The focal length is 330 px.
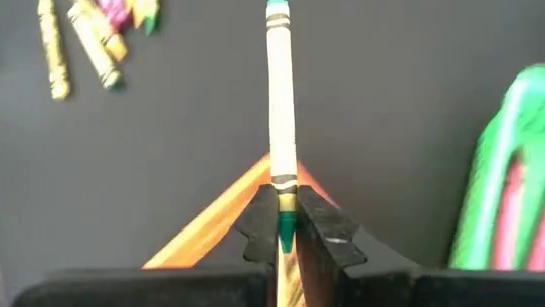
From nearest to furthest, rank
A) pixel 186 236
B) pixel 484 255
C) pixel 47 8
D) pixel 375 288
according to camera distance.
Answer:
pixel 375 288 < pixel 186 236 < pixel 484 255 < pixel 47 8

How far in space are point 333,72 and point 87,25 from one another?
7.84 inches

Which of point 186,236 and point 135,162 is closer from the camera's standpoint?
point 186,236

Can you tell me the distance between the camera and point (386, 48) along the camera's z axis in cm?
21.1

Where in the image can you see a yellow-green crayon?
[280,109]

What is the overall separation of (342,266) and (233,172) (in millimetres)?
169

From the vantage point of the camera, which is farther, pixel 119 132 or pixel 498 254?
pixel 119 132

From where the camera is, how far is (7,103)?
0.28 m

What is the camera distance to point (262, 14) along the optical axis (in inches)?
9.04

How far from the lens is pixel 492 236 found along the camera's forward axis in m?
0.19

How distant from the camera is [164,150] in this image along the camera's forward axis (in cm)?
24.0

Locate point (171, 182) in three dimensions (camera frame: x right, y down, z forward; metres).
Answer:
(-0.074, 0.021, 0.237)

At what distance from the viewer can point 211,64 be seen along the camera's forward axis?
0.774 feet

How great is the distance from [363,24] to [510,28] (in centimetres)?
8.4

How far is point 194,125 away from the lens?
0.24 meters

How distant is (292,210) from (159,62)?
0.19m

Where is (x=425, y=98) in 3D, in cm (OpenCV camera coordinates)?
(9.4, -3.4, 20.4)

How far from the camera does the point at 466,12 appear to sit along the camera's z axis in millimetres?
202
